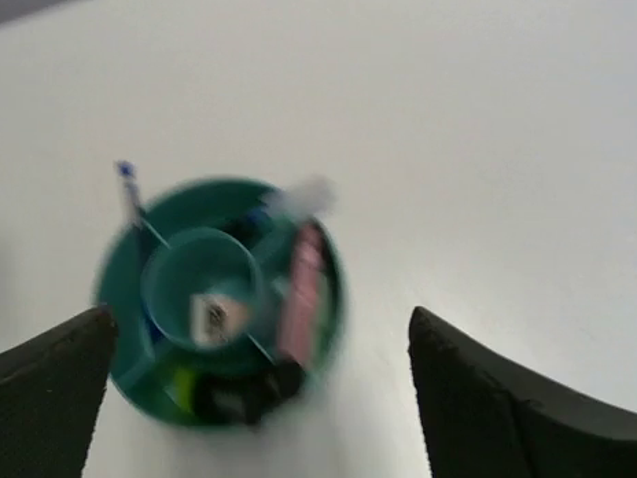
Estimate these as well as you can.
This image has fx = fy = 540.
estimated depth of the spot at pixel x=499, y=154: 41.1 cm
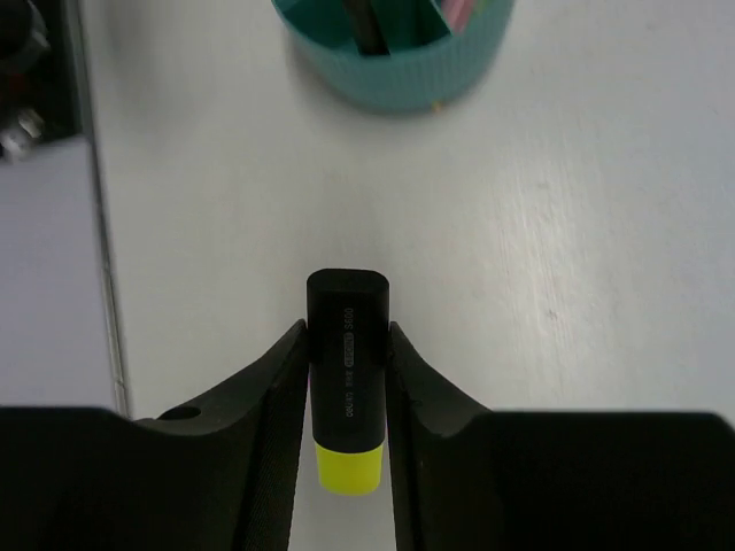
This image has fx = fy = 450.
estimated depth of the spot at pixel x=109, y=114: 39.5 cm
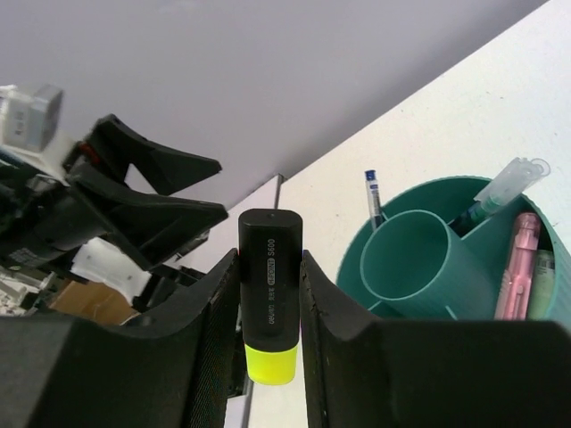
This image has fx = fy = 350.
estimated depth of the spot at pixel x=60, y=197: 28.7 cm
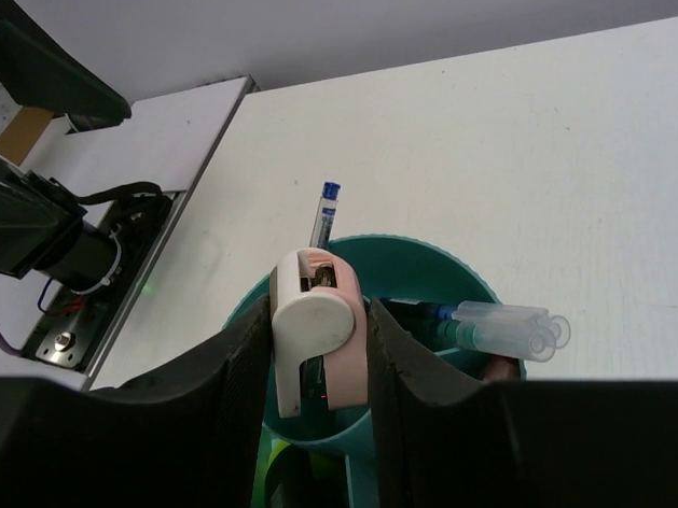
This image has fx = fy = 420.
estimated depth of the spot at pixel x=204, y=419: 7.0 cm
